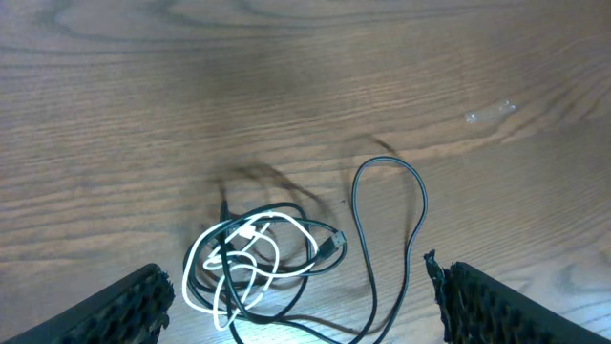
Fingertips to the small plug seen at (x=331, y=244): how far? No need to be exact. Tell me briefly. I'd put it at 20 centimetres.
